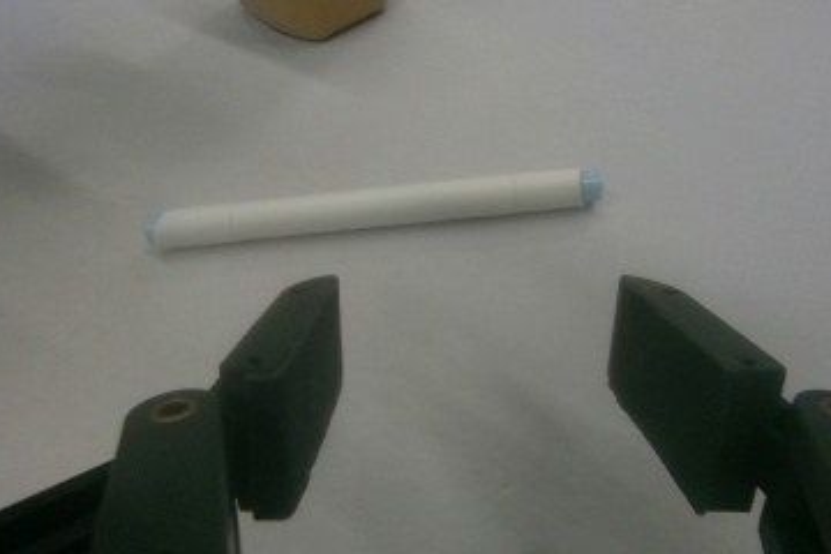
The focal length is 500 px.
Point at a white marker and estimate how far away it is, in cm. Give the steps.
Location: (562, 190)
Opposite edges: (146, 230), (601, 185)
Span in pixels = √((601 − 146)² + (230 − 185)²) = 457 px
Actual span ≈ 15.1 cm
Distance = focal length × actual span / span in pixels = 500 × 15.1 / 457 = 16.5 cm
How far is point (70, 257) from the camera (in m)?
0.168
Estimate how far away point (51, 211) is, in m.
0.181
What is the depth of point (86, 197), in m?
0.185
